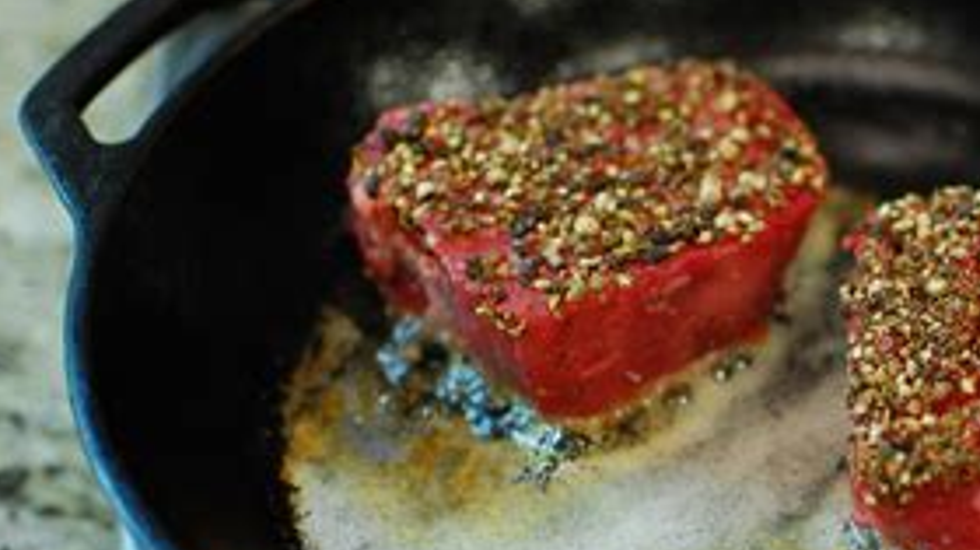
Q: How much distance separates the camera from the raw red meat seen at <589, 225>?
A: 61 centimeters
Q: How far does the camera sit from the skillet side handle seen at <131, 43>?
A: 62 centimeters
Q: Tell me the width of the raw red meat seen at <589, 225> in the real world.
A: 10 centimeters
